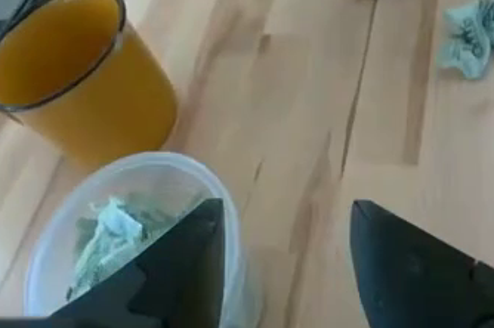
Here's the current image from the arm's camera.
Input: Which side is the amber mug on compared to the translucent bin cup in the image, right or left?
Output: left
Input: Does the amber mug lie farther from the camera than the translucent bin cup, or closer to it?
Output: farther
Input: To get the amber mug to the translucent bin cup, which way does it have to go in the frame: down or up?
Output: down
